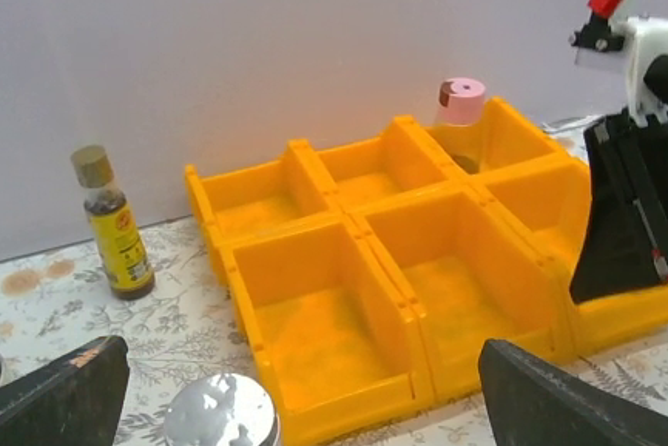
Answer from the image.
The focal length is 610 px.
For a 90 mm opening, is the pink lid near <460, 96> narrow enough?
Yes.
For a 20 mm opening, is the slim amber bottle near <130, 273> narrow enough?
No.
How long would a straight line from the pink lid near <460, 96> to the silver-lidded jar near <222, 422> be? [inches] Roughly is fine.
18 in.
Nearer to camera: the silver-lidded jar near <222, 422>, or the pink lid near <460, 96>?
The silver-lidded jar.
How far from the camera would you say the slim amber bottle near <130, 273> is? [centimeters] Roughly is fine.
57 cm.
